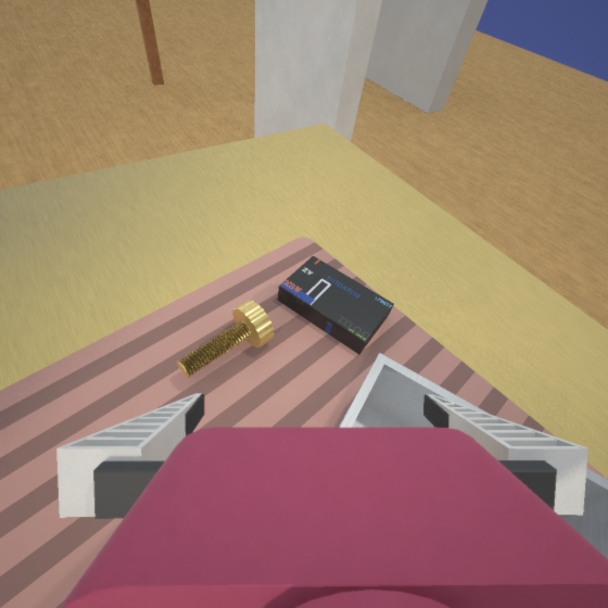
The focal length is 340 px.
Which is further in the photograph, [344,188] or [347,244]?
[344,188]

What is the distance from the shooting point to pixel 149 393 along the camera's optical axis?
0.844 feet

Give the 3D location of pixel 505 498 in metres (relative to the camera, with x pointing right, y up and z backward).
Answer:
(0.039, -0.037, -0.065)

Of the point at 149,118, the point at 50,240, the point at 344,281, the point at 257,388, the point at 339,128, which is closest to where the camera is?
the point at 257,388

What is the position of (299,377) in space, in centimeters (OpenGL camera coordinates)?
(-0.4, -6.0, -28.0)

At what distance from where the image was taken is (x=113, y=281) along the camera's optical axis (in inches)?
12.60

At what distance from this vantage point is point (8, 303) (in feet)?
0.959

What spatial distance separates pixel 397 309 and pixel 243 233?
187 mm

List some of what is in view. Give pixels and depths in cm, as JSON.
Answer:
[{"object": "bolt", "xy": [245, 328], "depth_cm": 27.5}, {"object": "box", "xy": [334, 303], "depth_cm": 30.4}]

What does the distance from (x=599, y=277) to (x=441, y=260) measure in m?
1.447

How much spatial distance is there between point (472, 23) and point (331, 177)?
221.5cm

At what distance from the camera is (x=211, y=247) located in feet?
1.194

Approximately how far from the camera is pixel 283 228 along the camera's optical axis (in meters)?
0.397

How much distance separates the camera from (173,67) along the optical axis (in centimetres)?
222.3

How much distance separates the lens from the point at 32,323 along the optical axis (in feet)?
0.930

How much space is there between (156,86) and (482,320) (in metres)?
2.375

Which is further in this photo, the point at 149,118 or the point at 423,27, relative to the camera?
the point at 423,27

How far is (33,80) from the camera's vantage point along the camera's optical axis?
1.879 metres
